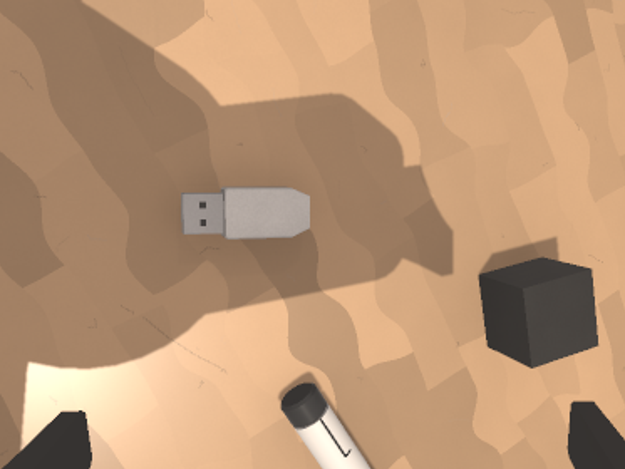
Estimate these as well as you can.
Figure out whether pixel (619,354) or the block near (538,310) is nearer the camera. the block near (538,310)
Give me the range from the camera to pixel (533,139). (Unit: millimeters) 249 millimetres
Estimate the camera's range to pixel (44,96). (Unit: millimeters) 200 millimetres
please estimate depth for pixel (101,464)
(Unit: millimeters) 215 millimetres
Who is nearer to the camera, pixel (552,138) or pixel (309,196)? pixel (309,196)
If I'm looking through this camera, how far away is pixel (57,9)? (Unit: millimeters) 198 millimetres
